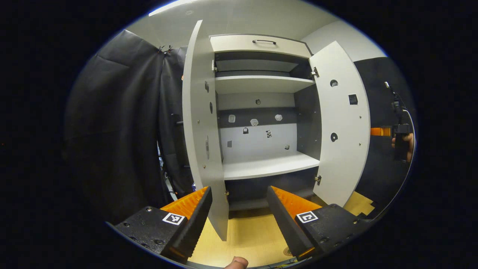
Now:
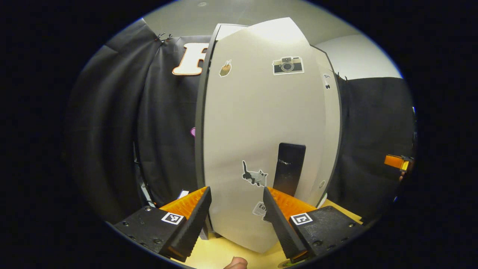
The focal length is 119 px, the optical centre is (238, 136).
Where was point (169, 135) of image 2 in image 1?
hidden
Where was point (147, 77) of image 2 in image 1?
[160, 85]
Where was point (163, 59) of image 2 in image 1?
[170, 68]
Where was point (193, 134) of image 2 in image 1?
hidden
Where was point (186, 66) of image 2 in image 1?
hidden
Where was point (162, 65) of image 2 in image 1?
[171, 74]
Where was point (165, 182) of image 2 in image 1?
[186, 171]
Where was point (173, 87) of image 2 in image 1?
hidden
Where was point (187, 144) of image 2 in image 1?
hidden
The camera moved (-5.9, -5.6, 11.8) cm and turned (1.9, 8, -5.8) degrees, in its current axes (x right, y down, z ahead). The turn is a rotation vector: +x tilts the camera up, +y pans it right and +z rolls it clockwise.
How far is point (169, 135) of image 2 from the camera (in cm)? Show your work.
Same point in image 1: hidden, so can't triangulate
Depth by eye ≈ 61.5 cm
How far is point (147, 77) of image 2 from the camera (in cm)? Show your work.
Same point in image 1: (160, 85)
Lens distortion: too large to triangulate
Depth by eye ≈ 47.1 cm
